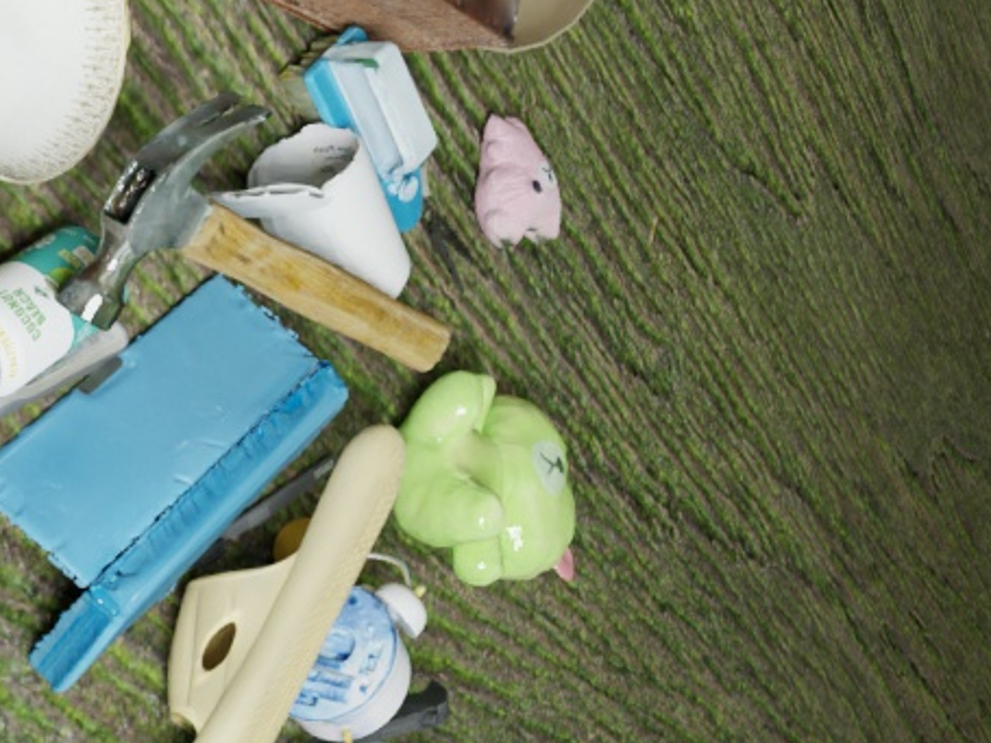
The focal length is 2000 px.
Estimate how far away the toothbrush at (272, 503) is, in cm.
121.0
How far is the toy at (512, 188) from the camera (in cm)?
141.9
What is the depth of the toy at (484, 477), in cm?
135.4
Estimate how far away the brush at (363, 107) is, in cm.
122.5
